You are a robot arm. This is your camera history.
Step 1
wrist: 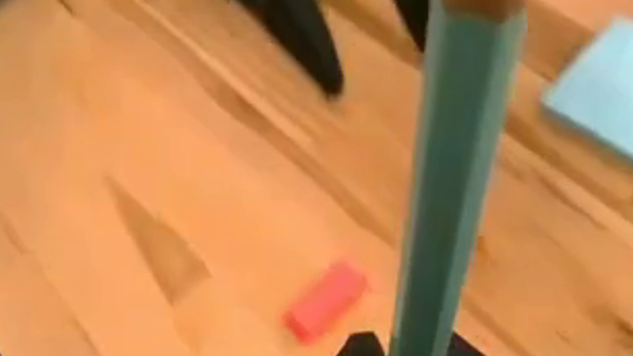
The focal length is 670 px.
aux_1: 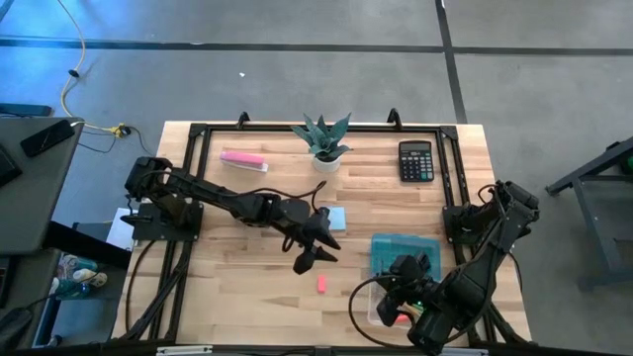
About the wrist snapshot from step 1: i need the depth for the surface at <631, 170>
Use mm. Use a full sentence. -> Seen from the camera, the surface at <631, 170> lies at a depth of 361 mm.
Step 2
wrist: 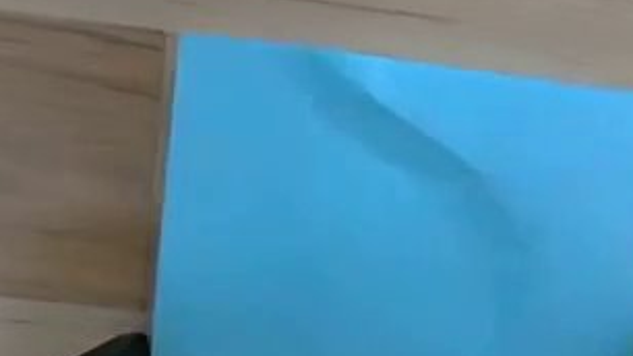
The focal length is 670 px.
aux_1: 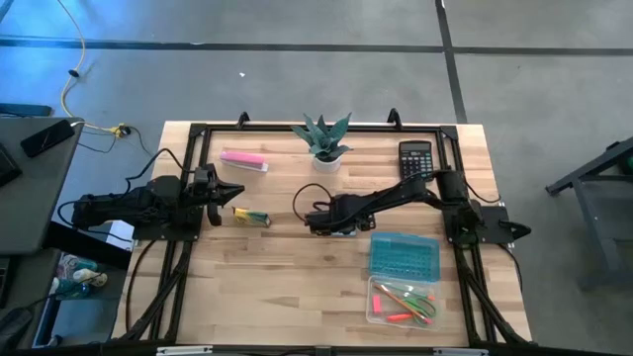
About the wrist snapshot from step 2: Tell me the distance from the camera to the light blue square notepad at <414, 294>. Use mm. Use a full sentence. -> The depth of the light blue square notepad at <414, 294> is 101 mm.
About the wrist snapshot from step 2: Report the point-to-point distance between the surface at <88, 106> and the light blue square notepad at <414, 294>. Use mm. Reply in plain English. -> Straight-line distance, the surface at <88, 106> to the light blue square notepad at <414, 294>: 56 mm.
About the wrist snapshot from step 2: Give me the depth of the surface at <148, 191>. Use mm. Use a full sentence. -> The surface at <148, 191> sits 102 mm from the camera.
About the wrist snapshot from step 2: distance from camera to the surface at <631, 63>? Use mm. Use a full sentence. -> Along the camera's viewing axis, the surface at <631, 63> is 103 mm out.
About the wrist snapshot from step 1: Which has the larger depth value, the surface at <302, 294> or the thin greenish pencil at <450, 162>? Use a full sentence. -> Between the surface at <302, 294> and the thin greenish pencil at <450, 162>, the more distant from the lens is the surface at <302, 294>.
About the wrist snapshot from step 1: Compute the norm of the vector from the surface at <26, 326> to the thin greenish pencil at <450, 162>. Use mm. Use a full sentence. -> The surface at <26, 326> and the thin greenish pencil at <450, 162> are 420 mm apart.
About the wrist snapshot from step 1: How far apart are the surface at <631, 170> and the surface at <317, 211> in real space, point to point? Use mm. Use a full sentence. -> Between the surface at <631, 170> and the surface at <317, 211>, the distance is 178 mm.
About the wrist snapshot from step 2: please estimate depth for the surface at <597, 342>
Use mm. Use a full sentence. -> The distance between the camera and the surface at <597, 342> comes out to 103 mm.
